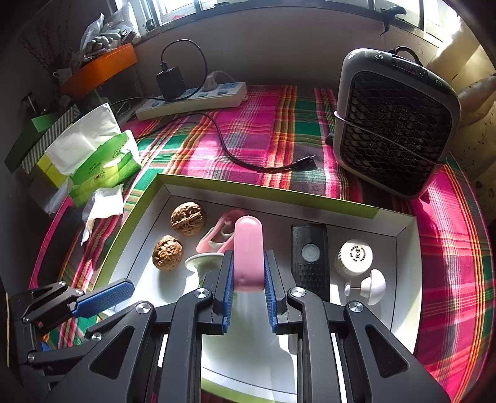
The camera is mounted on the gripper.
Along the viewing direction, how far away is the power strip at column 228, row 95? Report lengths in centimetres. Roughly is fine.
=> Looks like 29 centimetres.
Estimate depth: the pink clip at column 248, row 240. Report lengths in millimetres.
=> Maybe 113 millimetres.
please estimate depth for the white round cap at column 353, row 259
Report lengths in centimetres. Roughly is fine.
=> It's about 12 centimetres away.
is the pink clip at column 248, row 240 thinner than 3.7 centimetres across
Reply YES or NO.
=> YES
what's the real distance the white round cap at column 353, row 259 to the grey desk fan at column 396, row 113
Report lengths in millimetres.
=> Approximately 119 millimetres.
